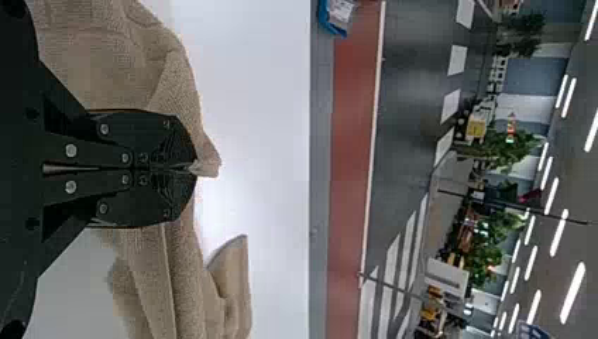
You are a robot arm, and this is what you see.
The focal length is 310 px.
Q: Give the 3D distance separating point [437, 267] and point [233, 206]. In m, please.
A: 7.862 m
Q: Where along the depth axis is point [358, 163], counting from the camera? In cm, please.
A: 295.0 cm
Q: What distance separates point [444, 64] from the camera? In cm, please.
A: 544.5 cm
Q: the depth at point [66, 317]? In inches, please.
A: 10.4 in
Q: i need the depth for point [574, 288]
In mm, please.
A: 5359 mm
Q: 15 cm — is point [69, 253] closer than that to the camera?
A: no
